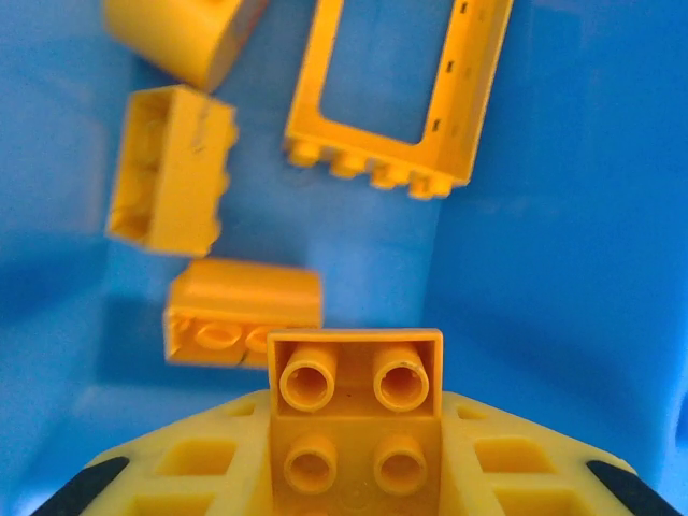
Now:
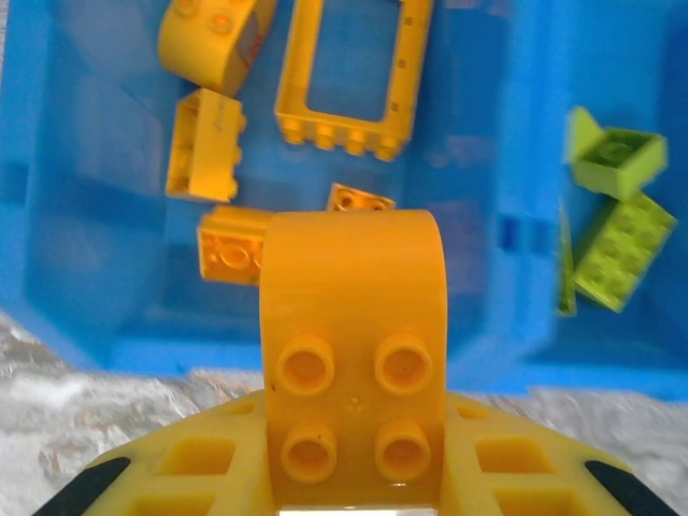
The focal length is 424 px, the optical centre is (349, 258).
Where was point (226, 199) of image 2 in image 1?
[204, 250]
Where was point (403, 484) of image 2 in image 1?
moved
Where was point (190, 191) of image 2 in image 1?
[152, 246]
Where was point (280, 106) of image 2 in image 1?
[294, 122]
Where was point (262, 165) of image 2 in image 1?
[253, 191]
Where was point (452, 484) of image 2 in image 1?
on the gripper
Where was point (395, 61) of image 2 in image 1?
[443, 62]
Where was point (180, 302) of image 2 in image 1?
[126, 379]
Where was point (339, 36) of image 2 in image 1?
[371, 15]
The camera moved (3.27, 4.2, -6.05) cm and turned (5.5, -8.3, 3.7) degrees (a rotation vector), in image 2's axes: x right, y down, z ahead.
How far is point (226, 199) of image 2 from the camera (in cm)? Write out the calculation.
In image 1: (204, 250)
Lens distortion: small
Without the rotation = (204, 250) rotated by (-5.5, 8.3, -3.7) degrees = (270, 297)
Disparity in y = 297 - 199 = 98 px
Pixels from centre = 297 - 258 = 39 px
Depth = (focal length × move down - pixels from centre × move ahead) / disparity = (424 × 4.2 - 39 × (-6.05)) / 98 = (1780.8 - (-235.95)) / 98 = 2016.75 / 98 = 20.6 cm
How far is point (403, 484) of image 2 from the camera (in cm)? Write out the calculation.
In image 1: it moved, so can't triangulate
Depth by eye ≈ 7.2 cm
